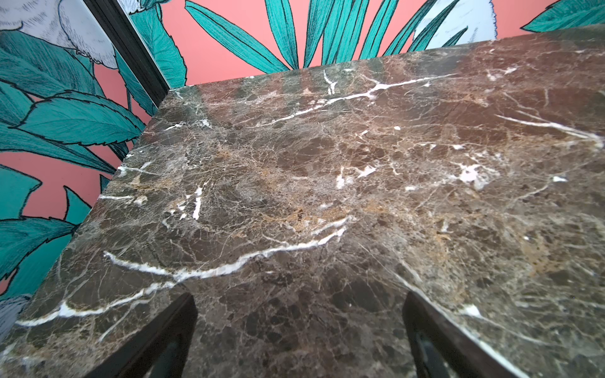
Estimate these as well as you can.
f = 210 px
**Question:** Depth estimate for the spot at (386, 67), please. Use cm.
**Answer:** The spot at (386, 67) sits about 32.5 cm away.

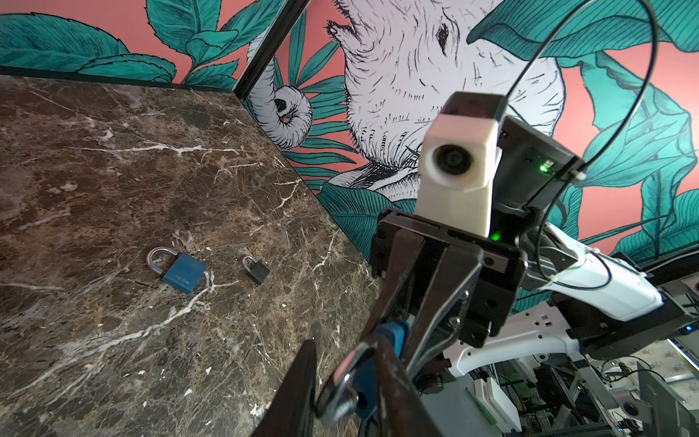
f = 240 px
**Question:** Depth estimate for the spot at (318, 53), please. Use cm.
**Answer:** The spot at (318, 53) sits about 66.3 cm away.

